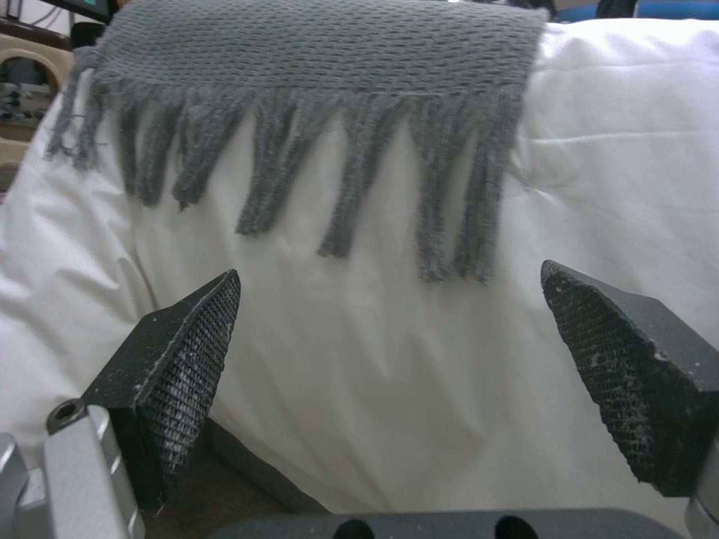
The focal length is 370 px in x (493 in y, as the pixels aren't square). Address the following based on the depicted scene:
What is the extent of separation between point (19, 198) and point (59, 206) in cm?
3.7

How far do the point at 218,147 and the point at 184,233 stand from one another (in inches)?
3.83

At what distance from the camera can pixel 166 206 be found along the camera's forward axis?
1.356 feet

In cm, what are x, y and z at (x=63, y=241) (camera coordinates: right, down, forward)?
(-32.3, -2.3, 38.8)

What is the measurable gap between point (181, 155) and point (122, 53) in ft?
0.401

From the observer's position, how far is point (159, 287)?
430 millimetres

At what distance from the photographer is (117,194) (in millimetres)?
418

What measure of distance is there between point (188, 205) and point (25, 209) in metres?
0.168

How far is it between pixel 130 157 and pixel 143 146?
0.023m

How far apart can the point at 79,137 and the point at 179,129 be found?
4.83 inches

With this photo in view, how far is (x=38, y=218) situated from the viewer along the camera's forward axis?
38.3 cm

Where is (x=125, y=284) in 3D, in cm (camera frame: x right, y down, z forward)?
(-27.3, 1.4, 41.7)

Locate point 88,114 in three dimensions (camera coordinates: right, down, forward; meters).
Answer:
(-0.308, -0.131, 0.404)

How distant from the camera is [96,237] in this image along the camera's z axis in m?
0.402

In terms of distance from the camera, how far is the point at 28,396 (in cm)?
36.3

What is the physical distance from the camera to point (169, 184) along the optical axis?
0.408 m

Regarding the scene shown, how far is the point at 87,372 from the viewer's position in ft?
1.288

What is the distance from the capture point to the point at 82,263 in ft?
1.289
